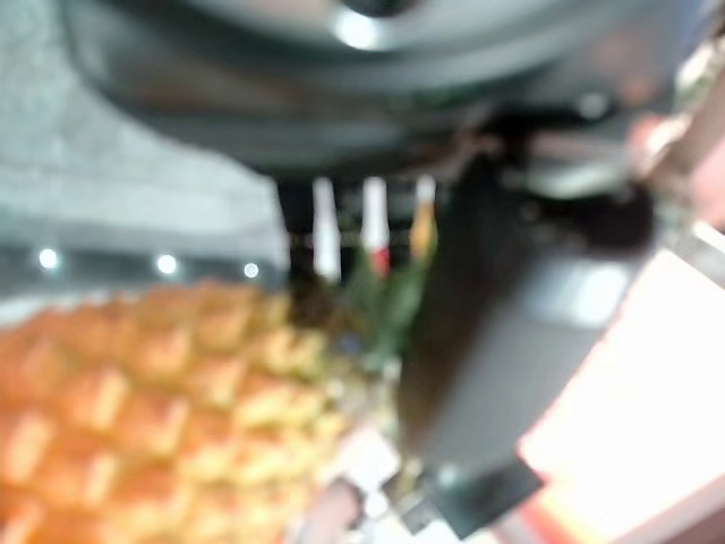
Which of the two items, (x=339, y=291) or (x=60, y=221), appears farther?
(x=60, y=221)

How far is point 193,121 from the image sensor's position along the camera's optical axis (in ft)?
0.164

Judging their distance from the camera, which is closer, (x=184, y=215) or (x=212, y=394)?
(x=212, y=394)

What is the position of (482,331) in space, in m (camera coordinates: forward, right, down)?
(0.067, 0.020, 0.009)

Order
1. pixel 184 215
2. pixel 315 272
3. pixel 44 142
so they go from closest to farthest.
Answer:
pixel 315 272 → pixel 44 142 → pixel 184 215

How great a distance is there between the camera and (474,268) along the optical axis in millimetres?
62

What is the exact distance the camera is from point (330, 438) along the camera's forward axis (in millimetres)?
129

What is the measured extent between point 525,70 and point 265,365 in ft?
0.340

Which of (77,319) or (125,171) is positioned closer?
(77,319)

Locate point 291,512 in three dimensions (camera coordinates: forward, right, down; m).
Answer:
(0.111, -0.028, 0.074)

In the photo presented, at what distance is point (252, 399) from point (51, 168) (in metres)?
0.561

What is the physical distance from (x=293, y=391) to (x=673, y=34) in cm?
11.8

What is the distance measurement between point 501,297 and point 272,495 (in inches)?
3.73

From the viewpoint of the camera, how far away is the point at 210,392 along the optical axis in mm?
97

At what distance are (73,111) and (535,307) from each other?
0.586m

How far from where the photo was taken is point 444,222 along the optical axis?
0.225 ft

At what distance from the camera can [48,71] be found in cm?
37.7

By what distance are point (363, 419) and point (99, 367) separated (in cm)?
9.7

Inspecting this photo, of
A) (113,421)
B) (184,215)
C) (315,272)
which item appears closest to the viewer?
(113,421)

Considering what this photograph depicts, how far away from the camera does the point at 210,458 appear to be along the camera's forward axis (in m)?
0.090

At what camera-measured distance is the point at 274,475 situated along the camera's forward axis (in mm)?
106

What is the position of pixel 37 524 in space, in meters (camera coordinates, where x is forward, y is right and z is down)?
(0.076, -0.079, 0.055)

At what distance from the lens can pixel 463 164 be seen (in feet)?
0.208
